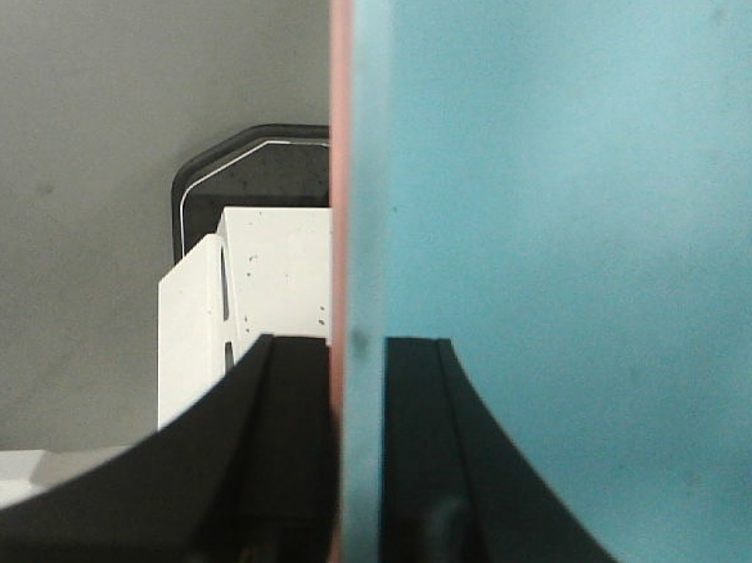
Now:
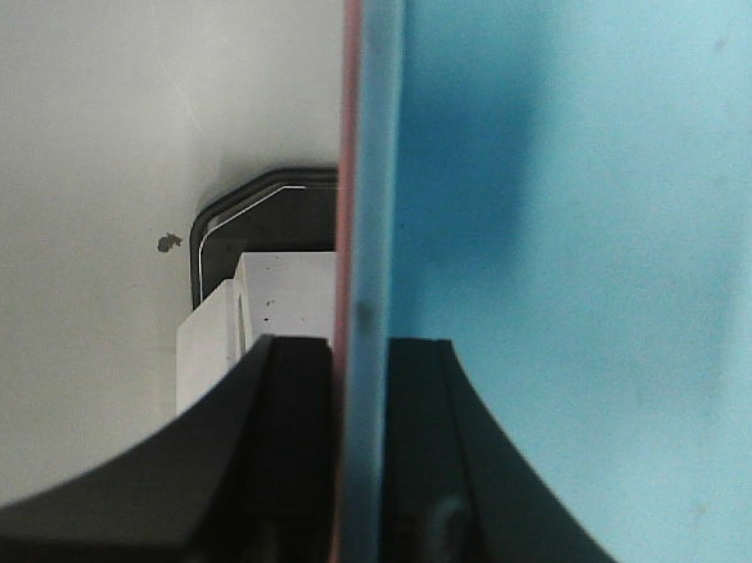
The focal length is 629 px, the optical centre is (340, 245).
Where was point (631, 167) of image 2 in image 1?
[592, 71]
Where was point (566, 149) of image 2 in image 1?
[527, 51]
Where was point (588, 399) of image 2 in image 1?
[543, 308]
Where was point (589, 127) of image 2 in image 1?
[551, 29]
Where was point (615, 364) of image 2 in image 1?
[570, 273]
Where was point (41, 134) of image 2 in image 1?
[3, 82]
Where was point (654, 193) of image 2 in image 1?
[614, 98]
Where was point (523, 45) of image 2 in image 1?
out of view
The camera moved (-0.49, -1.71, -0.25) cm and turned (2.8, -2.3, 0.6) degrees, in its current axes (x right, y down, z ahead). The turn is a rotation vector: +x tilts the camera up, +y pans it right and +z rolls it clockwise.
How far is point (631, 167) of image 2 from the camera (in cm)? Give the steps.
Match in image 1: (592, 71)
Lens distortion: small
Without the rotation = (592, 71) rotated by (-2.8, 2.3, -0.6) degrees = (617, 98)
Parallax in y = 98 − 167 = -69 px
Pixels from centre = 98 − 245 = -147 px
Depth = (focal length × move down − pixels from centre × move ahead) ÷ parallax = (629 × (-1.71) − (-147) × (-0.25)) ÷ (-69) = (-1075.59 − 36.75) ÷ (-69) = -1112.34 ÷ (-69) = 16.1 cm
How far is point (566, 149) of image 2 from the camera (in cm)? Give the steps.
Match in image 1: (527, 51)
Lens distortion: small
Without the rotation = (527, 51) rotated by (-2.8, 2.3, -0.6) degrees = (550, 80)
Parallax in y = 80 − 149 = -69 px
Pixels from centre = 80 − 245 = -165 px
Depth = (focal length × move down − pixels from centre × move ahead) ÷ parallax = (629 × (-1.71) − (-165) × (-0.25)) ÷ (-69) = (-1075.59 − 41.25) ÷ (-69) = -1116.84 ÷ (-69) = 16.2 cm
